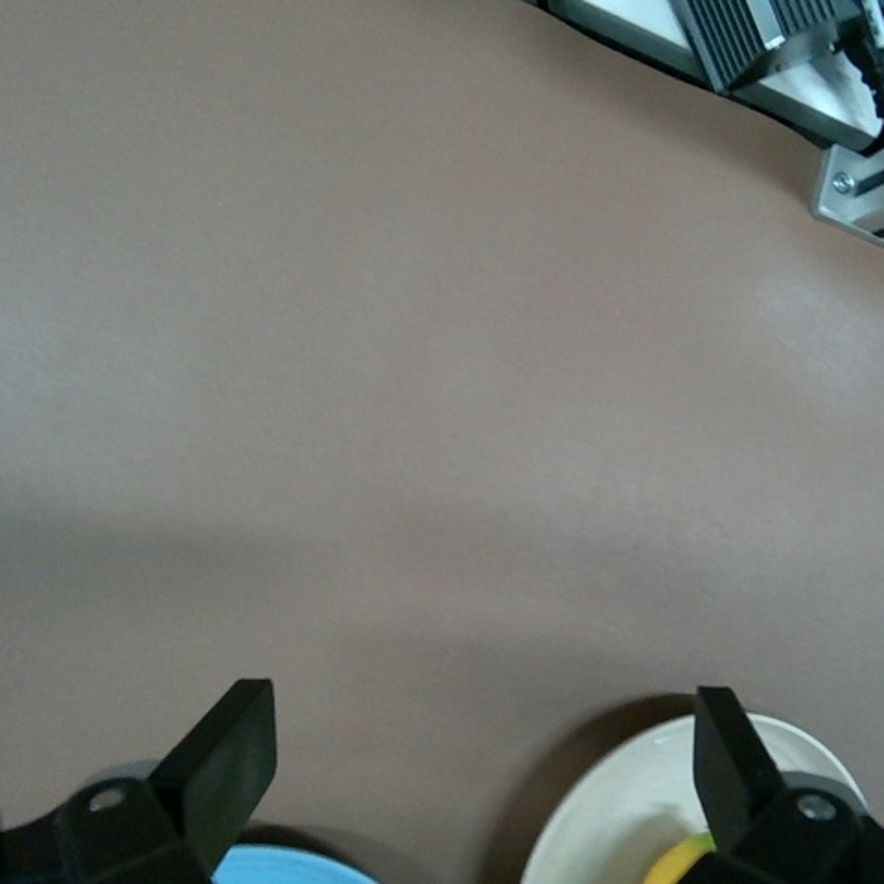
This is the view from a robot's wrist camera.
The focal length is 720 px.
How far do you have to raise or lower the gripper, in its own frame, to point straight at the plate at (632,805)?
12.8 cm down
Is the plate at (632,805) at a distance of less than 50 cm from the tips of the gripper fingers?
Yep
